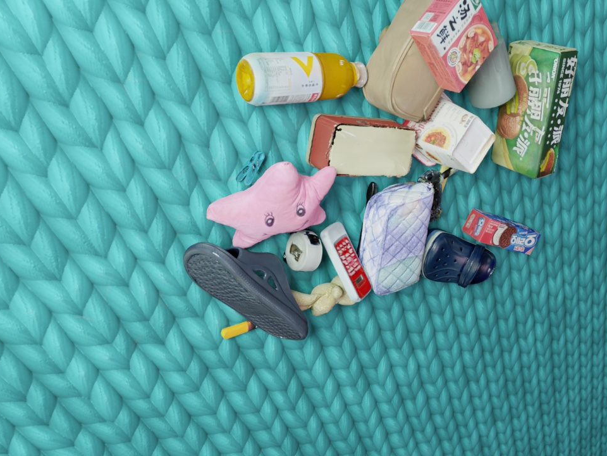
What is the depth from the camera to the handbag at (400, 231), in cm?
103.8
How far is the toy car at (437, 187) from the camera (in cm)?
108.1
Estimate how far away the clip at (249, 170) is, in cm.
83.8
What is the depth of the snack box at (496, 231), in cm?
125.3
